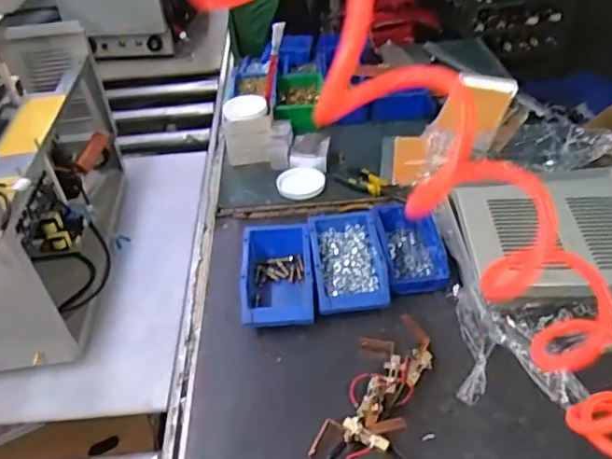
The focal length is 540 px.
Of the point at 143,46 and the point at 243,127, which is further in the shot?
the point at 143,46

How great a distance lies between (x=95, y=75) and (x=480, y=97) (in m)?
0.81

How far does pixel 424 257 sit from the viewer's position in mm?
939

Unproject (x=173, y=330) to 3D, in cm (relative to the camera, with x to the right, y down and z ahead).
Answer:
(-21.7, 16.5, 88.1)

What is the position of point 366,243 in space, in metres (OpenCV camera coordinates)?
(0.104, 0.025, 0.941)

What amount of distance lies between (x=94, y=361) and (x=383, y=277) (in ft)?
1.55

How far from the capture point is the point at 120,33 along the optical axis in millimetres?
1652

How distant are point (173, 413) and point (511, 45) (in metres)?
2.45

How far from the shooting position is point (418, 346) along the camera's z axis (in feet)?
2.58

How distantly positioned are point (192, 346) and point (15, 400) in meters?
0.27

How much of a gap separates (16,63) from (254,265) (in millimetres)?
621

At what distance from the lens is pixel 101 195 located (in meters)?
1.12

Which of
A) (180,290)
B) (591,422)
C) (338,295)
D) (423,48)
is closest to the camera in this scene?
(591,422)

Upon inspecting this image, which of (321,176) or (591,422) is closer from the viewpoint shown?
(591,422)

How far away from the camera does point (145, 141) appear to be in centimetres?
128.4

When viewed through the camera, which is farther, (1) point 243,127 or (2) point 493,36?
(2) point 493,36

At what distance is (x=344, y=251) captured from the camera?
0.94 m

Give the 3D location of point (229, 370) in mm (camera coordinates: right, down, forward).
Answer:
(-116, 213, 812)

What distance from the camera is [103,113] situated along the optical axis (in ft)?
3.73

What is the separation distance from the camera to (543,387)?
73.8 cm

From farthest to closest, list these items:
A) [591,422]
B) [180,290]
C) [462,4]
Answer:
1. [462,4]
2. [180,290]
3. [591,422]

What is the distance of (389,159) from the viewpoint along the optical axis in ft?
3.83

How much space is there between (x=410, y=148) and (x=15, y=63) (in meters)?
0.81
